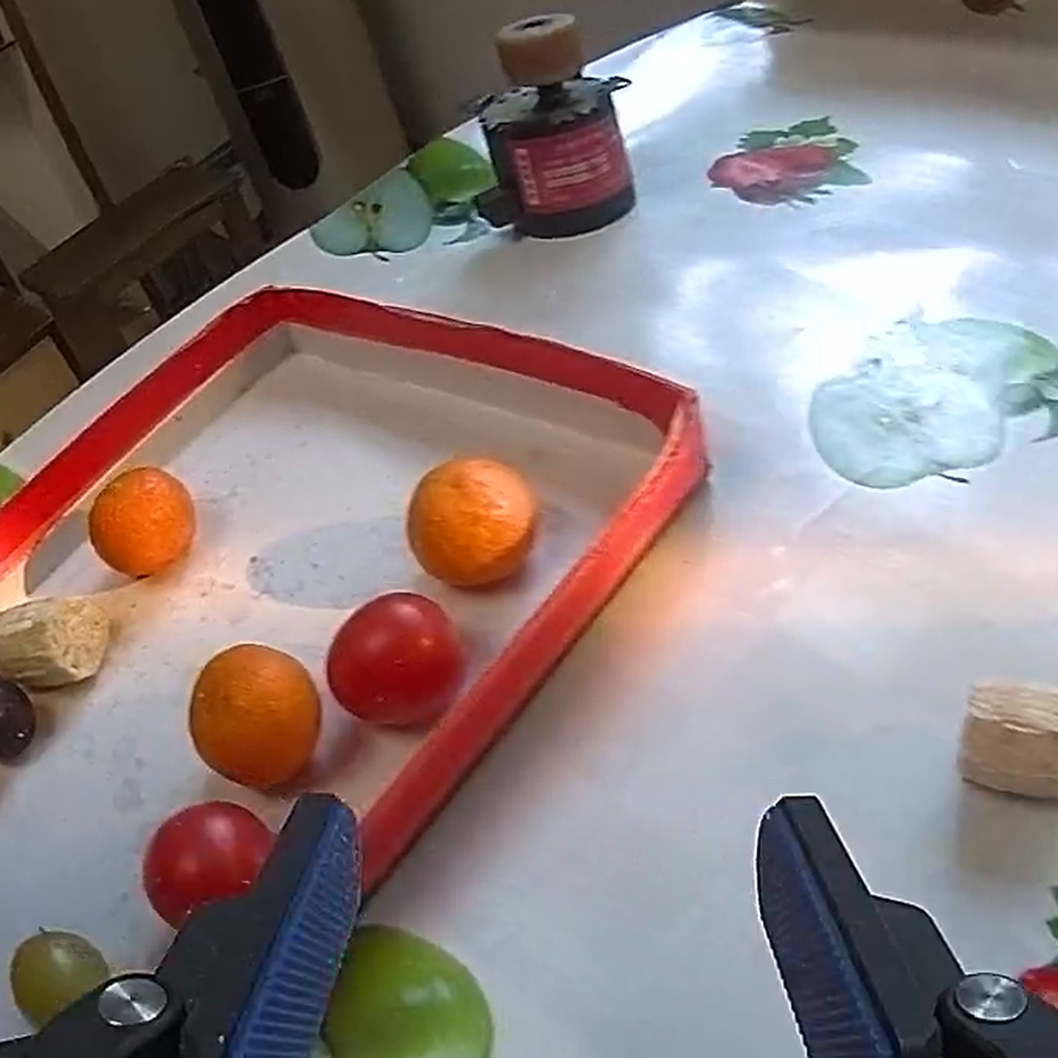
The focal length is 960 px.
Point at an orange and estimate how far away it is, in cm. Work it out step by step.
Pixel: (470, 514)
Edges: (472, 458), (472, 587)
Apparent span = 587 − 458 = 129 px
Physical span ≈ 3.3 cm
Distance = focal length × physical span / apparent span = 960 × 3.3 / 129 = 24.6 cm
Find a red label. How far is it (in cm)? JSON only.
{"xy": [567, 171], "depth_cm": 36.8}
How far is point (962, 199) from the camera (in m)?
0.344
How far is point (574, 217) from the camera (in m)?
0.384
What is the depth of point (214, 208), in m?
1.433
